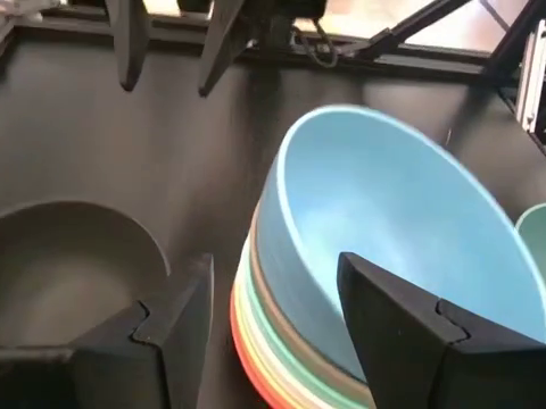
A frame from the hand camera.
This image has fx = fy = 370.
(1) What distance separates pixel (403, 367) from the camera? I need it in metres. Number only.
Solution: 0.073
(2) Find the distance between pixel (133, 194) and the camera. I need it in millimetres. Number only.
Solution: 359
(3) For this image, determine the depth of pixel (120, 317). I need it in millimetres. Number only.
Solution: 65
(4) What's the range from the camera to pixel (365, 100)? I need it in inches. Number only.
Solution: 20.7
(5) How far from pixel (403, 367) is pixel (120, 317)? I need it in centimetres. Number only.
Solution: 5.5
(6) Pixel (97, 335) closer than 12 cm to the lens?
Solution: yes
